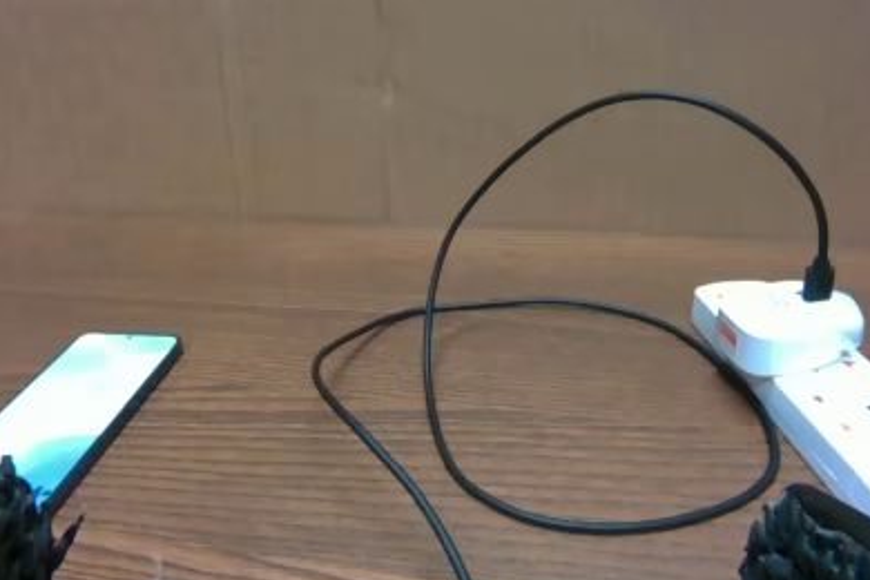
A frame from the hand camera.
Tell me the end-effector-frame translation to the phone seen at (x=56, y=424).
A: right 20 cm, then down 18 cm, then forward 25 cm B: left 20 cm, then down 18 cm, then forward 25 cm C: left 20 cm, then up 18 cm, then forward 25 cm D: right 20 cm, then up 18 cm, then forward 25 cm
B
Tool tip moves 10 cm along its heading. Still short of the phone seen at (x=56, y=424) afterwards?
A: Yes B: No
A
